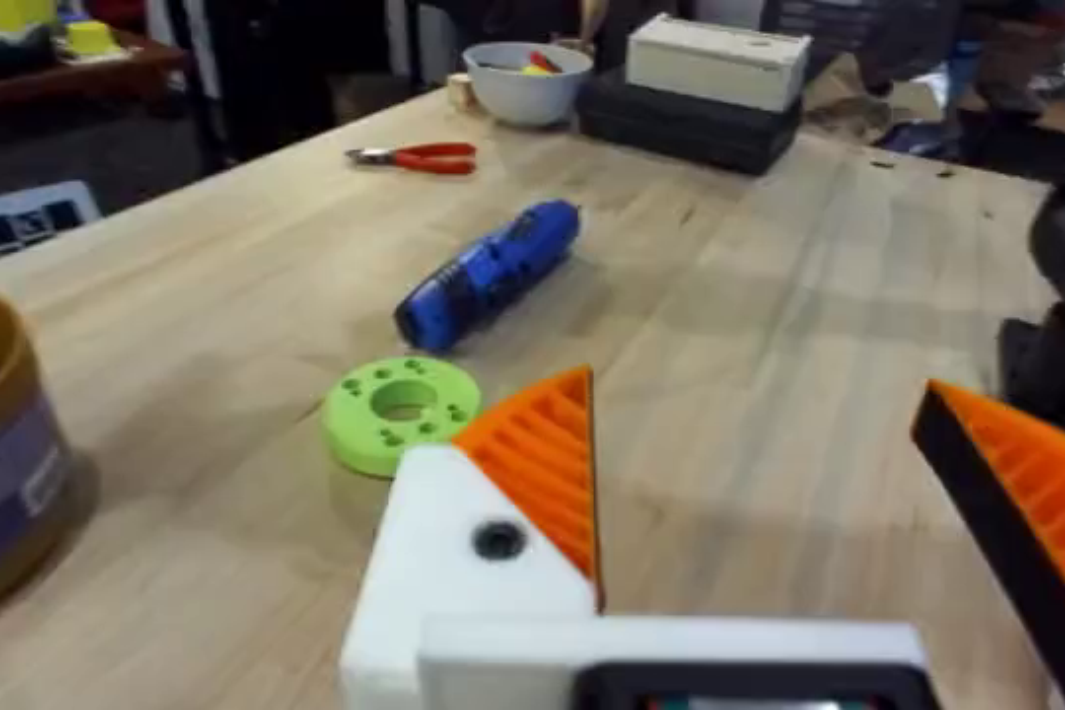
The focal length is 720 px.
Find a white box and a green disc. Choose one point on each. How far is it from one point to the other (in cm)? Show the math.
White box: at (732, 66), depth ≈ 78.0 cm
Green disc: at (403, 403), depth ≈ 42.6 cm
Gap in the image plane ≈ 43.7 cm
Depth gap = 78.0 − 42.6 = 35.4 cm
Distance = √(gap in the image plane² + depth gap²) = √(43.7² + 35.4²) = 56.2 cm
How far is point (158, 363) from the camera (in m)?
0.450
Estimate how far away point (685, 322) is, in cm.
53.5
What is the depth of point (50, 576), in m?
0.322
